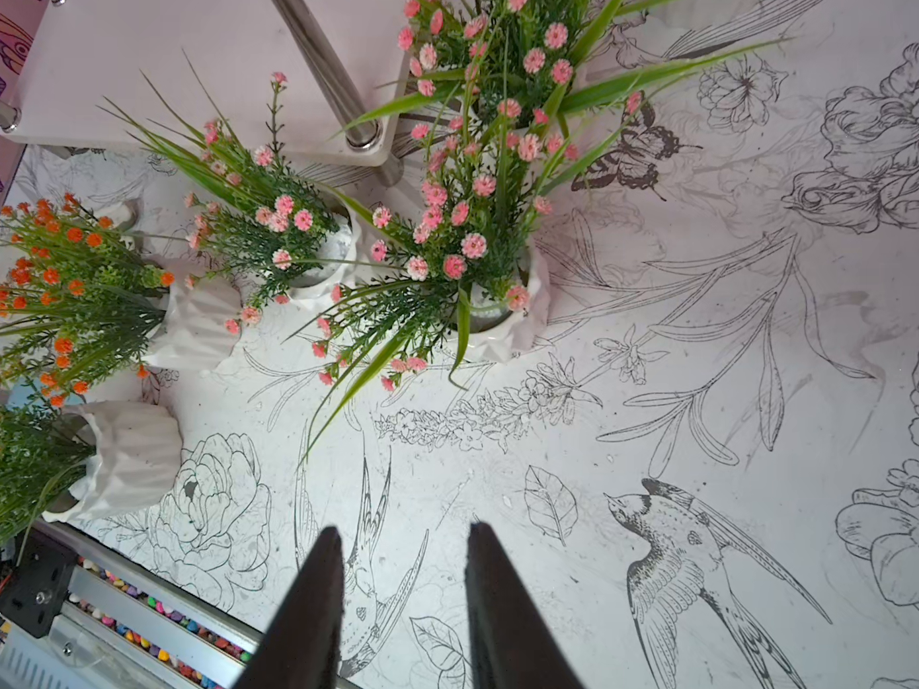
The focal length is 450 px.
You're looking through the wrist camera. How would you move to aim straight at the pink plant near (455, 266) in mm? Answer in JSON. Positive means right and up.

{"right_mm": 23, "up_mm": 7}

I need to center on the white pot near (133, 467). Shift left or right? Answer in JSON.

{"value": "left"}

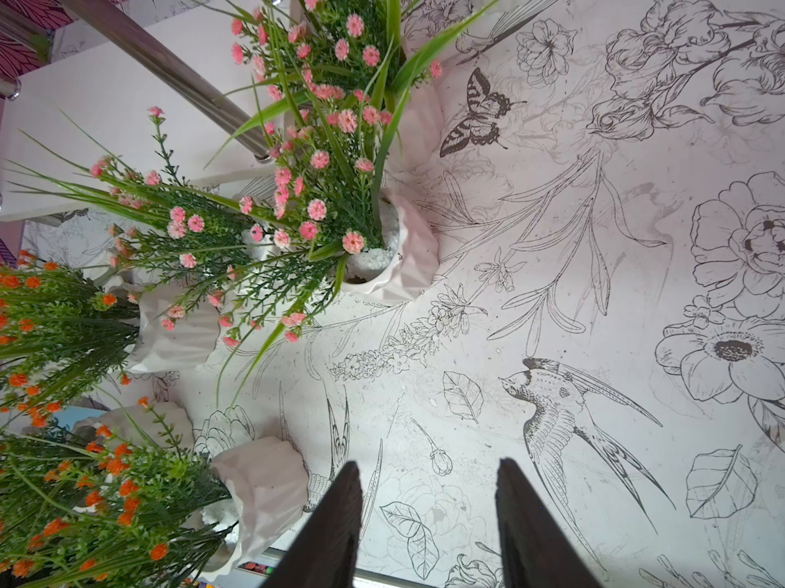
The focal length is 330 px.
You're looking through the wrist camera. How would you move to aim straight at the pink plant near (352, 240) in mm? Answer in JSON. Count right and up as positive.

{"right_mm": -41, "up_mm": 31}

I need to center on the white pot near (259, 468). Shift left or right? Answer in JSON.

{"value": "left"}

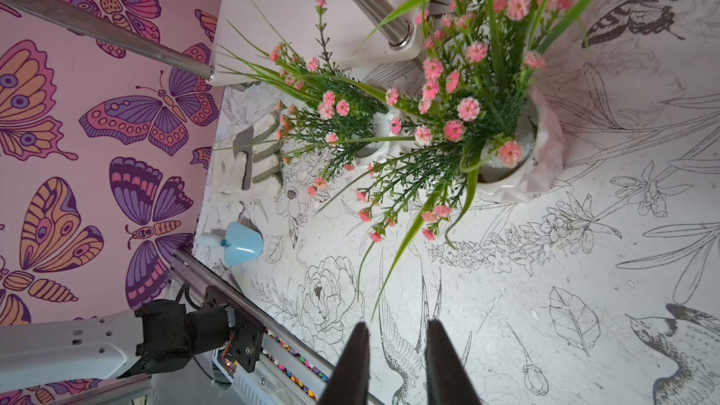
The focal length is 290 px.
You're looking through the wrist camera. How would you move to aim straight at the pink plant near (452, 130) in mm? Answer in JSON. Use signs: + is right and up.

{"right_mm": 29, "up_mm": 40}

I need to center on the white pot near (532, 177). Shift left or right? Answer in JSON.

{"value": "right"}

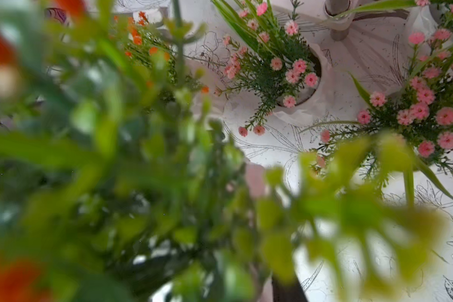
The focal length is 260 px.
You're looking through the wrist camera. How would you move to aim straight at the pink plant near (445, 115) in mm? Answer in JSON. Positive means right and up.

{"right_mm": 118, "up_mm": 18}

